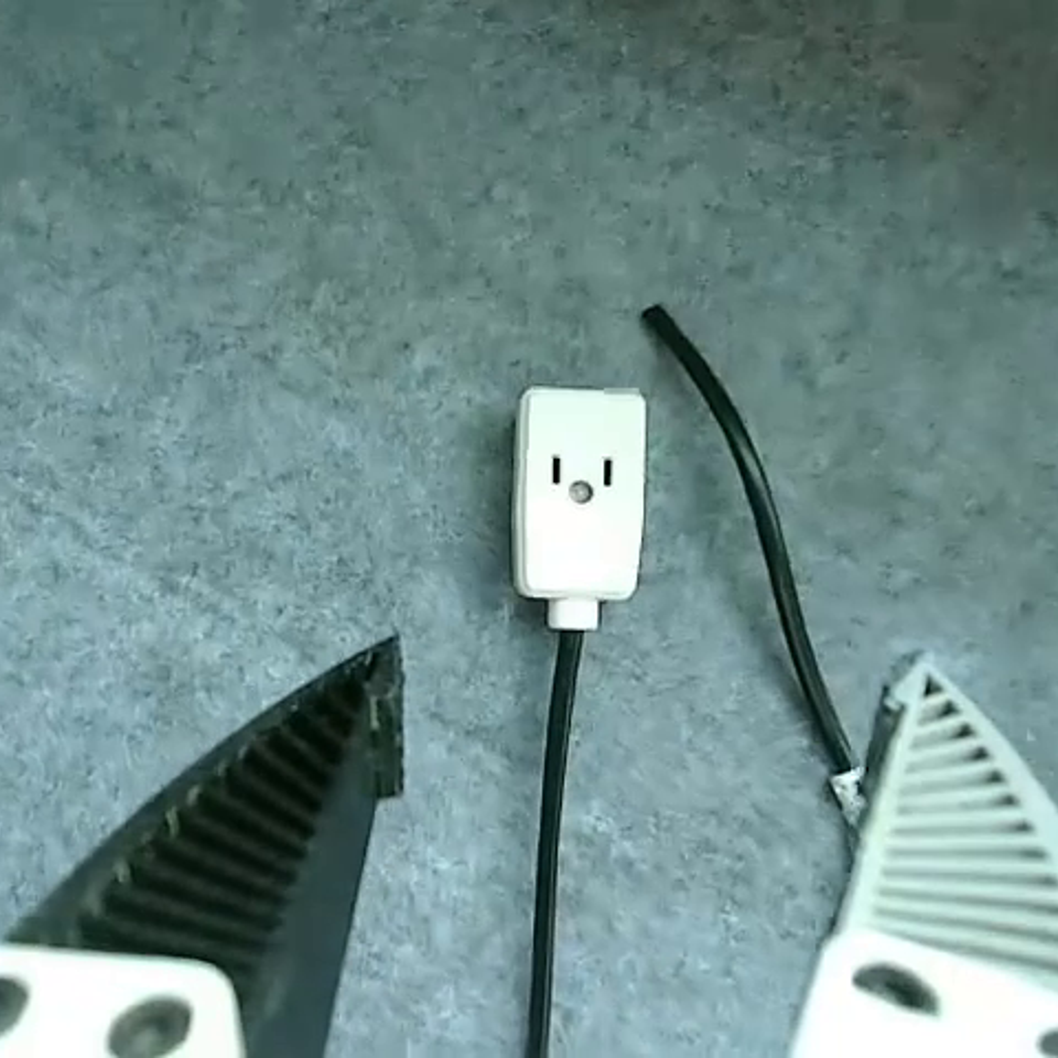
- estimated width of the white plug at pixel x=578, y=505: 0.029 m.
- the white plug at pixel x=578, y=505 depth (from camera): 0.227 m.
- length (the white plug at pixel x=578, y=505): 0.055 m.
